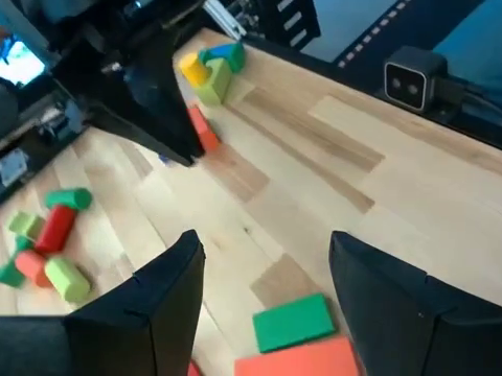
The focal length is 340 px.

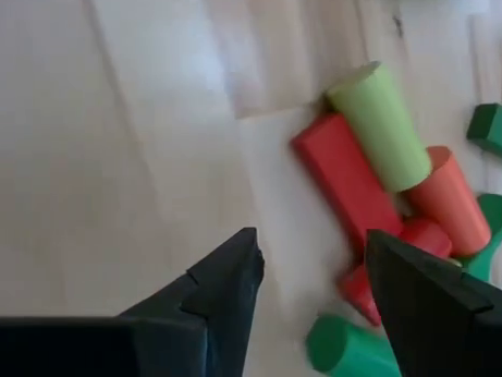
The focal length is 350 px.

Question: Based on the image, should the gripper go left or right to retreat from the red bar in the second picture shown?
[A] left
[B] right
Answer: [A] left

